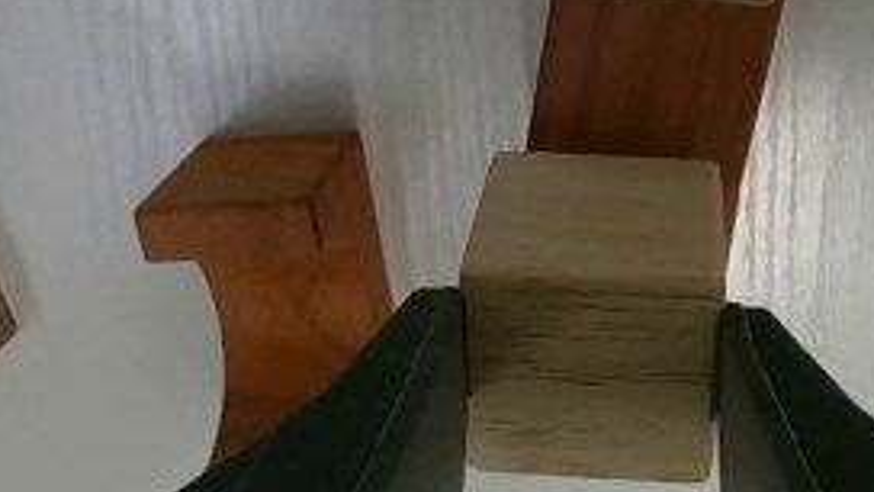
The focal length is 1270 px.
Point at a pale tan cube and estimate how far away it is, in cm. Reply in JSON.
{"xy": [592, 278], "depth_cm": 13.9}
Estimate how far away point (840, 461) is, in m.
0.094
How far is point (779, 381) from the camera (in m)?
0.113
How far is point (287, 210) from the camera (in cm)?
19.6
